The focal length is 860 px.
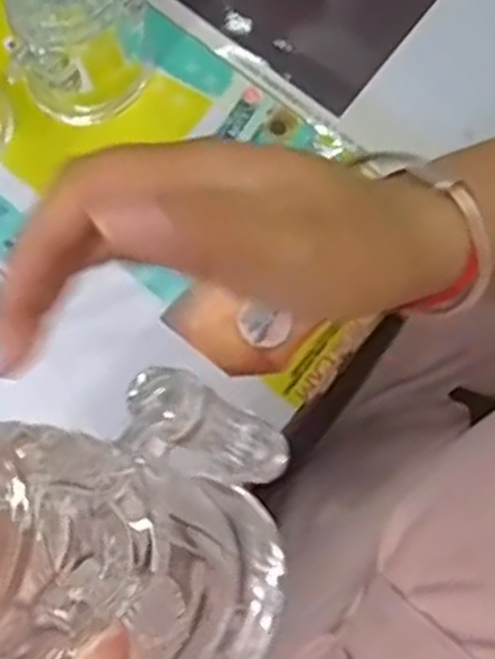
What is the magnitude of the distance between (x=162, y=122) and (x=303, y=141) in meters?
0.082

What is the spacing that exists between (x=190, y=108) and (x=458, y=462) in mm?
253

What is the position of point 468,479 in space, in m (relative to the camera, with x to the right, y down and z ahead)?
(0.081, 0.055, 0.332)

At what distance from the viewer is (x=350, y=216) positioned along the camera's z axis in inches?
9.47

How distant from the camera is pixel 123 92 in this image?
1.581 ft

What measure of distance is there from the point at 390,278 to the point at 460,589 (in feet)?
0.367

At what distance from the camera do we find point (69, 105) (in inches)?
18.79

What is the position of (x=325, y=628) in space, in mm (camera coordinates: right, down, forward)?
(29, 113, 343)

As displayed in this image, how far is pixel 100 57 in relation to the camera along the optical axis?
0.475 metres

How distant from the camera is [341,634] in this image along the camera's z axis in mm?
330

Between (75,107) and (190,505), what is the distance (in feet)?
0.945

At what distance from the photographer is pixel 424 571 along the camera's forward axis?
313 millimetres

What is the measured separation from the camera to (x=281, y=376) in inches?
18.24

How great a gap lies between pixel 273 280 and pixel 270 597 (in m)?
0.120

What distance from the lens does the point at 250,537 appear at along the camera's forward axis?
301 mm

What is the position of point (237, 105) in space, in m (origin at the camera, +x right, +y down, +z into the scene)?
(-0.006, -0.129, 0.484)

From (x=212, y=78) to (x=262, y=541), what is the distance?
285 millimetres

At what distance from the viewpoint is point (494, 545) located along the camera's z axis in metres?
0.294
